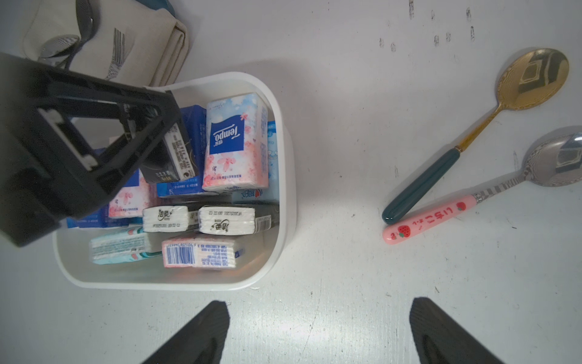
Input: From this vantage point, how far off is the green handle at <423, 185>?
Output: About 18.6 centimeters
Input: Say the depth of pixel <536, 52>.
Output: About 17.5 centimeters
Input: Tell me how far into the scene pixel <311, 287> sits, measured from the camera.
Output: About 20.9 centimeters
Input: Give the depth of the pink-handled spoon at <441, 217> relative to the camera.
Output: About 17.9 centimeters
